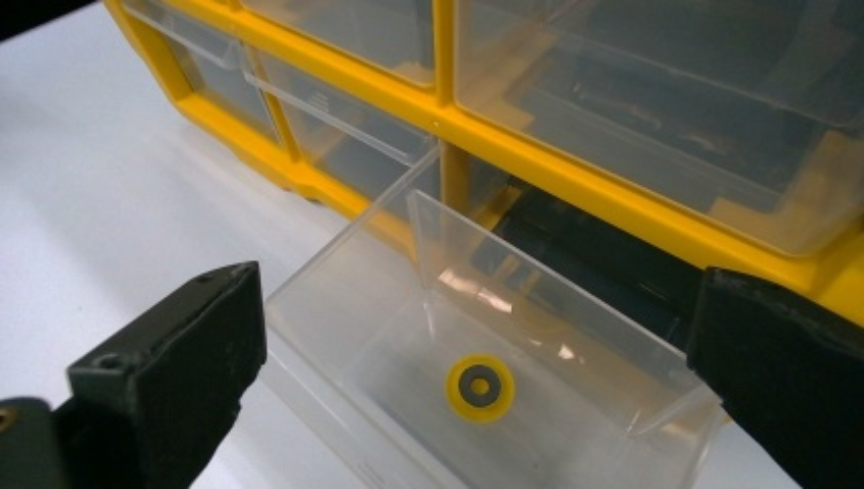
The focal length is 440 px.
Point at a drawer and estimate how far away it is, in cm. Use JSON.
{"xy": [704, 100], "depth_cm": 10.4}
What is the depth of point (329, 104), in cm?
19.4
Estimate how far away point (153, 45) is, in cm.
29.4
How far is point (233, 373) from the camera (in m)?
0.077
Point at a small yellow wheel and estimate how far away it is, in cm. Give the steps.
Pixel: (481, 388)
Endpoints: (447, 389), (514, 389)
Span in the image = 514 − 447 = 67 px
Physical span ≈ 2.8 cm
Distance from the camera = focal length × physical span ÷ span in the image = 440 × 2.8 ÷ 67 = 18.4 cm
